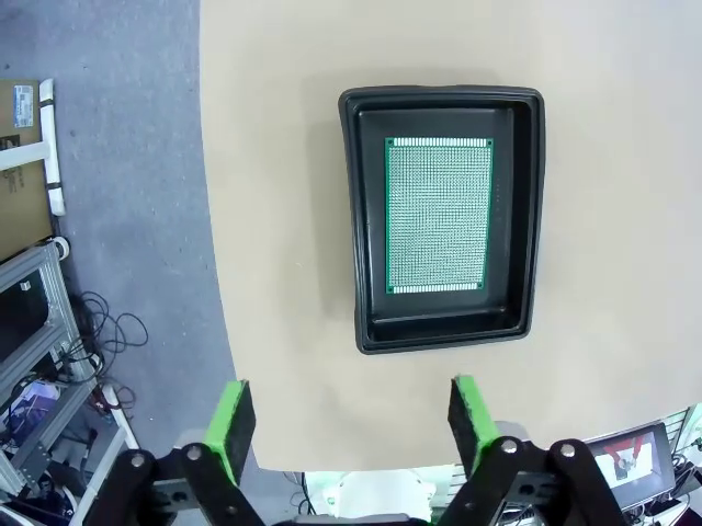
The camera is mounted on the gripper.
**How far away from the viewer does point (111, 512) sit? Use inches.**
Close to 2.9 inches.

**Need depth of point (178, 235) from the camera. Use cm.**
Roughly 119.3 centimeters from the viewpoint.

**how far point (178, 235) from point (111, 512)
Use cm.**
Roughly 123.7 centimeters.

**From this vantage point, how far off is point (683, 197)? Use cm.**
Estimated at 28.2 centimeters.

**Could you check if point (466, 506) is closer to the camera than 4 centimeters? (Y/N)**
N.

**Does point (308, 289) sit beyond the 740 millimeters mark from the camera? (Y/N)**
N.

